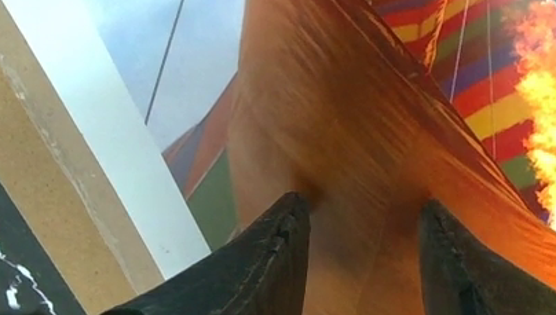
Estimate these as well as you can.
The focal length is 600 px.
Prompt: Tell me the distance from the camera to the spot at pixel <130, 160>. Answer in mm.
Response: 152

Prompt: Tell me the distance from the camera to the spot at pixel <99, 306>. Answer in mm.
Response: 185

Prompt: Tell me the distance from the camera to the spot at pixel <507, 300>. Answer in mm.
Response: 79

Prompt: Tell me the distance from the camera to the spot at pixel <240, 289>. Answer in mm.
Response: 89

Prompt: Tell me the distance from the camera to the spot at pixel <365, 63>. Answer in mm.
Response: 125

Prompt: Tell me the distance from the camera to the spot at pixel <30, 62>. Answer in mm.
Response: 143

